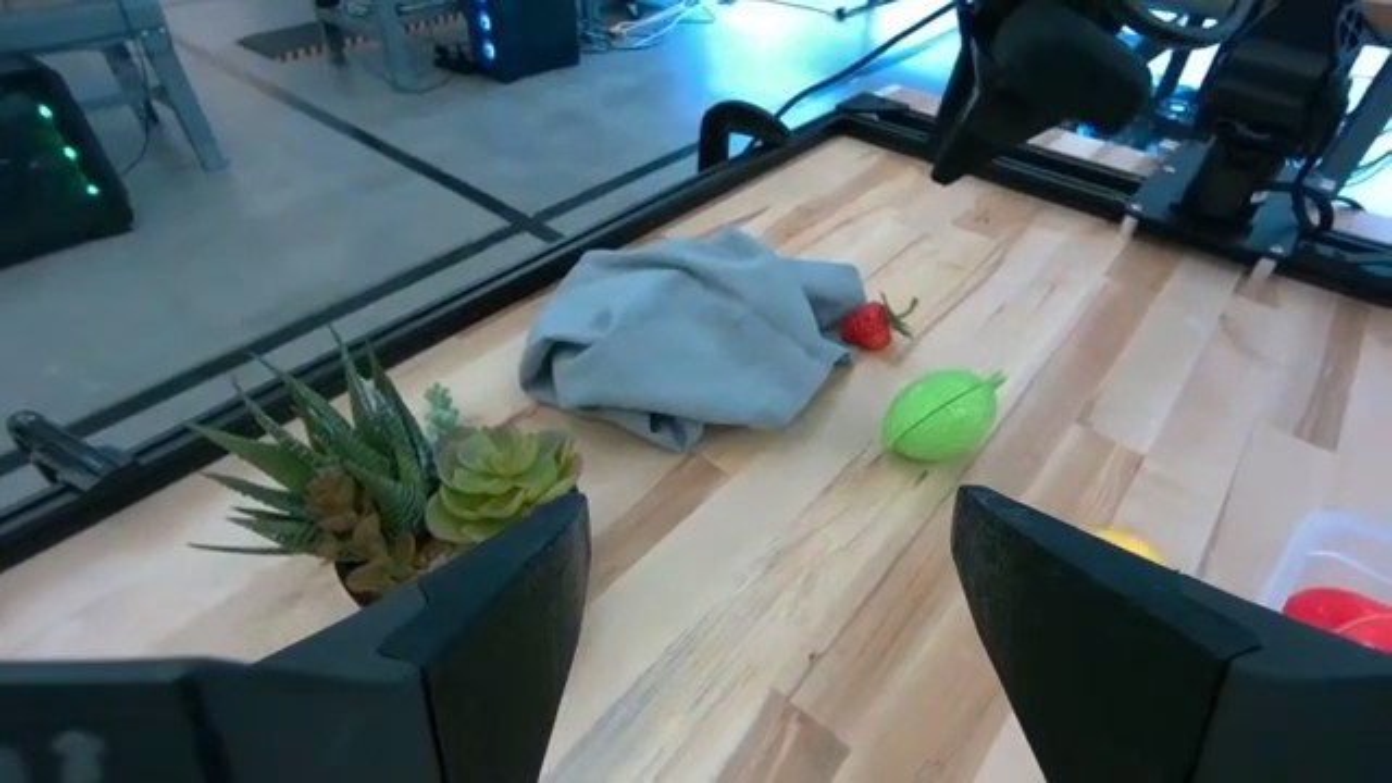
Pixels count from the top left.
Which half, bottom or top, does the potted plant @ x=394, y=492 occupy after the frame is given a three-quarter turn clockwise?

bottom

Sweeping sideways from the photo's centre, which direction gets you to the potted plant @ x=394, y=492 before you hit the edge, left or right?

left

